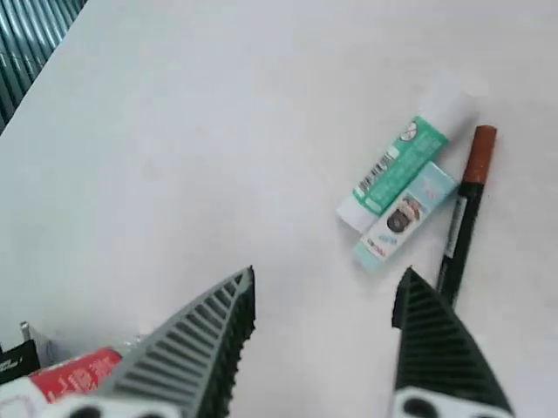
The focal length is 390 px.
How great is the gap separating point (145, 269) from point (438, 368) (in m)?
0.294

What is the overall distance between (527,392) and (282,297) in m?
0.144

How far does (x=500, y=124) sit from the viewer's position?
19.8 cm

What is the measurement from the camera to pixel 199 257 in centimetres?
30.6

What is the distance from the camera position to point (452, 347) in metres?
0.092

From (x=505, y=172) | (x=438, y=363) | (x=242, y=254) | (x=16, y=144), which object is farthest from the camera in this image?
(x=16, y=144)

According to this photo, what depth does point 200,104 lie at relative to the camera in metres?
0.303

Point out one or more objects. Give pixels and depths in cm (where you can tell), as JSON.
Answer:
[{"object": "bench", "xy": [174, 131], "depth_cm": 31.8}, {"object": "brown-capped pen", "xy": [462, 217], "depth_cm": 20.8}, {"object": "small teal block", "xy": [404, 222]}, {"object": "green-and-white glue stick", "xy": [397, 171], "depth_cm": 22.2}]

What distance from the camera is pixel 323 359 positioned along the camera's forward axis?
9.92 inches

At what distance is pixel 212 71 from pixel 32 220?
292 millimetres

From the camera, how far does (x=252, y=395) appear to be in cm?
28.2

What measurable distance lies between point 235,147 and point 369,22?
119 millimetres

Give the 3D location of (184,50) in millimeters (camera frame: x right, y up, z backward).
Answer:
(-74, 125, -311)

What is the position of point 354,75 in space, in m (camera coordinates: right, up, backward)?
(0.045, 0.081, -0.237)

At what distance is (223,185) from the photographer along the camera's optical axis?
0.956 ft

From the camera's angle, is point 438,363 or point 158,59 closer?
point 438,363

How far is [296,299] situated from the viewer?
10.27 inches

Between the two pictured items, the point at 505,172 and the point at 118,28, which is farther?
the point at 118,28
